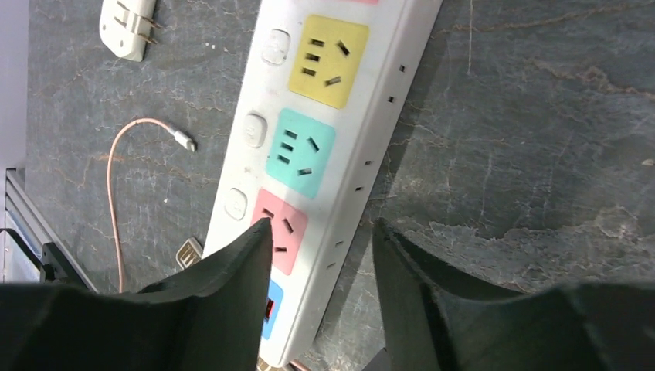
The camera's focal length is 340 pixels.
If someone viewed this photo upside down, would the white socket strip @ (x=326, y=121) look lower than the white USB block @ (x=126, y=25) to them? no
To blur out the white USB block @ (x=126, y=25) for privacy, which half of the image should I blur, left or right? left
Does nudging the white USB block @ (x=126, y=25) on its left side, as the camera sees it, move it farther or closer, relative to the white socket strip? closer
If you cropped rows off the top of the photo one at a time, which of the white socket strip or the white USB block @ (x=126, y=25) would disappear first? the white USB block
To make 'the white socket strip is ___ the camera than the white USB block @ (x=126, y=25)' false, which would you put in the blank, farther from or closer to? farther from
